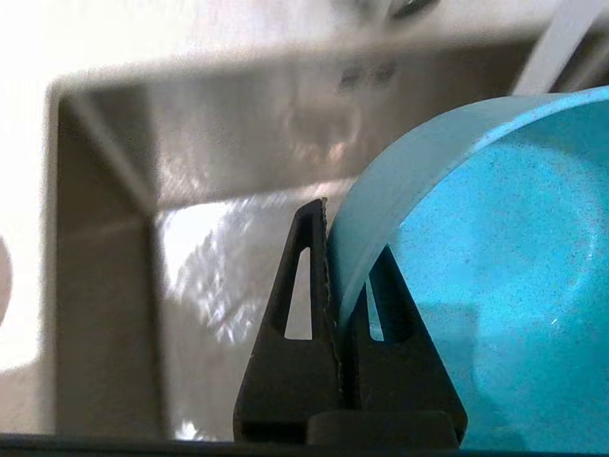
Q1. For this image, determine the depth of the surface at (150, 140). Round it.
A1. Around 0.38 m.

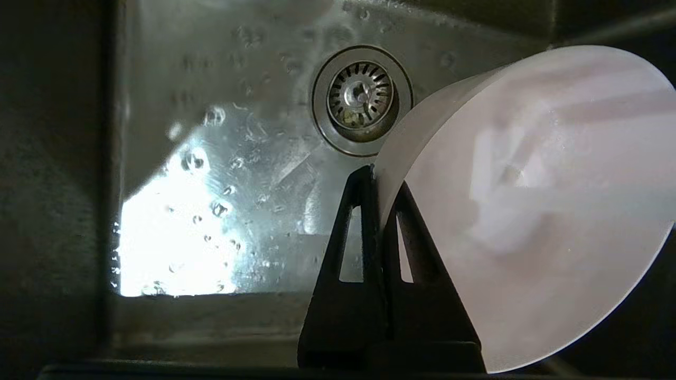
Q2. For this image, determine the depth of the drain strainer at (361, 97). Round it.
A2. Around 0.38 m.

